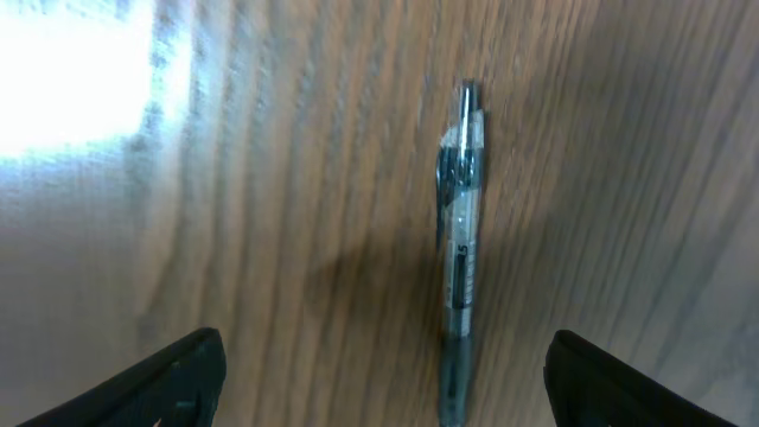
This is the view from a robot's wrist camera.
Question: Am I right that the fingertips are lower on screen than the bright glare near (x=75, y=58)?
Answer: Yep

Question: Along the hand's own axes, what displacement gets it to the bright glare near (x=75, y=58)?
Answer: Left by 3.5 in / up by 2.5 in / forward by 1.9 in

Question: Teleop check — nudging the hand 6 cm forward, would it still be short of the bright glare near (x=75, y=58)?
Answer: Nope

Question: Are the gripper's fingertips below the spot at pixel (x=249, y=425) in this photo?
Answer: Nope

